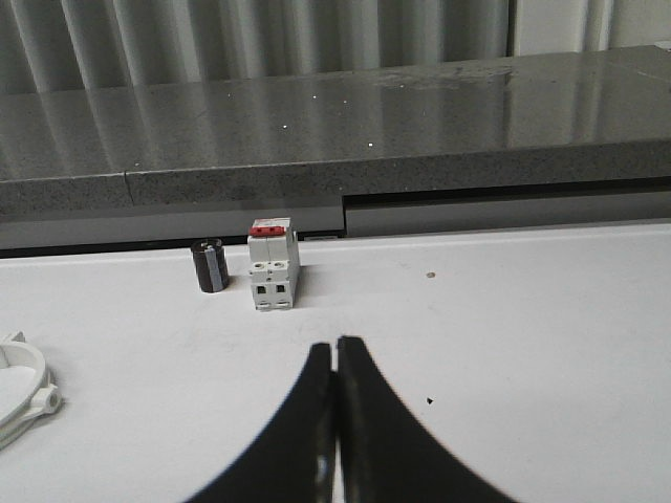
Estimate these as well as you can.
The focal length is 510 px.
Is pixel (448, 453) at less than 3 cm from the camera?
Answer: no
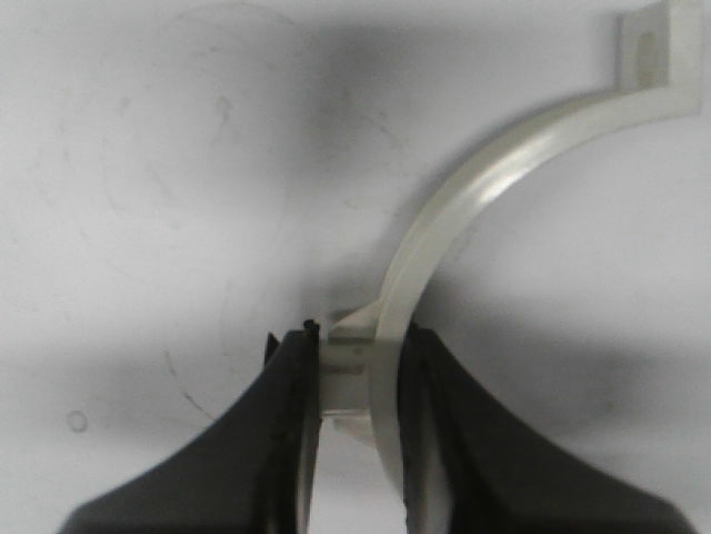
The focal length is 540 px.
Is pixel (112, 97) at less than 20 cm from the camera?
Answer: yes
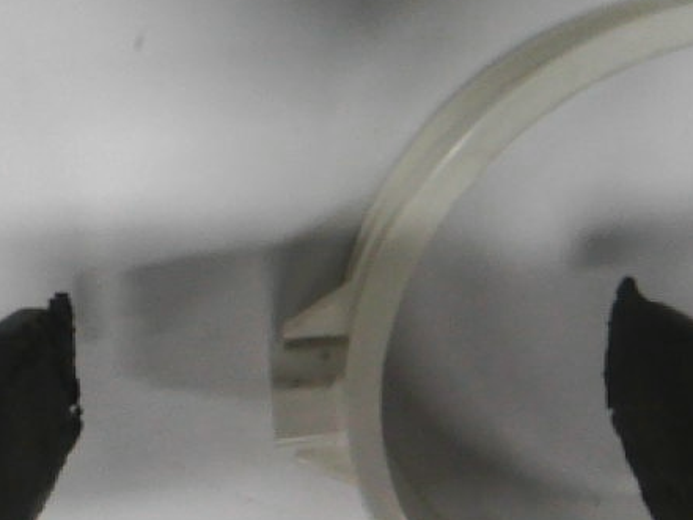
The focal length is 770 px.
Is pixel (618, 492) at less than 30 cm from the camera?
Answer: yes
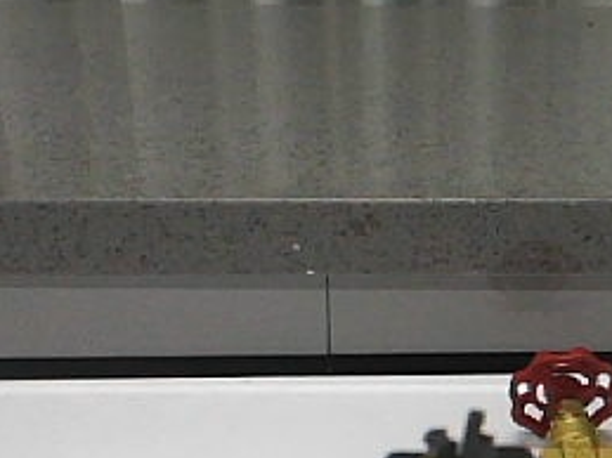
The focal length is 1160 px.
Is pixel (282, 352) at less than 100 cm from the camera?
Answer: yes
